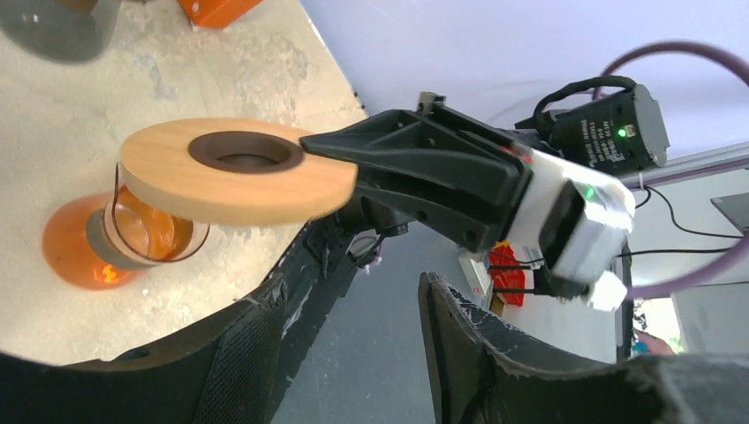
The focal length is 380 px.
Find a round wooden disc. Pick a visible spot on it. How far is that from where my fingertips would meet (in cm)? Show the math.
Where the fingertips would meet: at (360, 279), depth: about 14.8 cm
Round wooden disc: at (282, 193), depth: about 17.0 cm
Forward = object depth - fingertip depth = 17.0 - 14.8 = 2.2 cm
Right of the fingertips: about -3.6 cm
Down from the fingertips: about -3.5 cm
Distance = sqrt(forward^2 + right^2 + down^2) = sqrt(2.2^2 + (-3.6)^2 + (-3.5)^2) = 5.5 cm
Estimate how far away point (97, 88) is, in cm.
38.3
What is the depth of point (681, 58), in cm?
58.1
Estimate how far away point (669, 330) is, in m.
2.582
